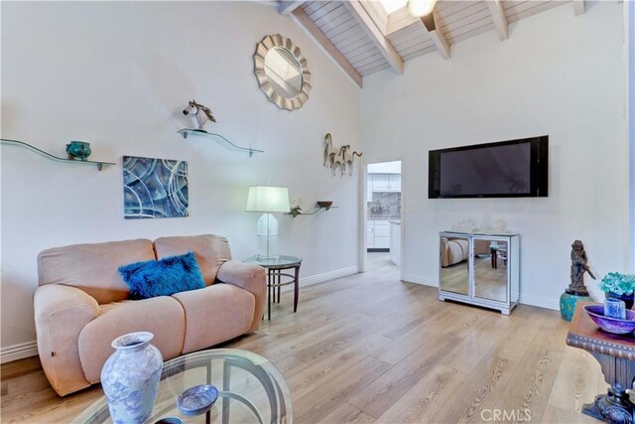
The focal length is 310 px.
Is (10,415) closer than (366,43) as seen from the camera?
Yes

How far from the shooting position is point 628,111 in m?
2.17

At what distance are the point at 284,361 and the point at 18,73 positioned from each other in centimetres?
287

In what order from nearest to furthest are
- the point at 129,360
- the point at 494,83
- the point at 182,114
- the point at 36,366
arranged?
the point at 129,360
the point at 36,366
the point at 182,114
the point at 494,83

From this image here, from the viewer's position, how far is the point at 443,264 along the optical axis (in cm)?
372

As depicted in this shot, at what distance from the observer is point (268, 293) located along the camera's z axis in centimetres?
317

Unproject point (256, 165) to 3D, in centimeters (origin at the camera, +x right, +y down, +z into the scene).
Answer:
(-74, -56, 371)

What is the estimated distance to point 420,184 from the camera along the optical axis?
14.4 feet

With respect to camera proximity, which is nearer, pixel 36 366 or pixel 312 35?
pixel 36 366

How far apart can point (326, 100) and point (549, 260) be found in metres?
3.45

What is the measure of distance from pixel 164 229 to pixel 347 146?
296 centimetres

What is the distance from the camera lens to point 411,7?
2.92 m

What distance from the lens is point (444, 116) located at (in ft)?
13.5

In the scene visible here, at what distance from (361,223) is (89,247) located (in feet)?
12.1

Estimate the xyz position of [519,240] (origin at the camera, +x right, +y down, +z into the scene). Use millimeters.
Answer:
(2319, 331, 3521)

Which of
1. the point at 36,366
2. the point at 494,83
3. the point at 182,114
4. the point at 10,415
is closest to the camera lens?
the point at 10,415

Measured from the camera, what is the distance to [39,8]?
2.33 m

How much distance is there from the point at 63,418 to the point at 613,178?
4682 millimetres

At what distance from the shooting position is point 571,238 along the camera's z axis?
3236 mm

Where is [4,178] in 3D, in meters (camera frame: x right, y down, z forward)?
(-2.25, -0.24, 2.21)

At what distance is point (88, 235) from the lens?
2.55 metres

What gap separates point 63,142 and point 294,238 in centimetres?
258

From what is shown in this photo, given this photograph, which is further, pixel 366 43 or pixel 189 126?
pixel 366 43
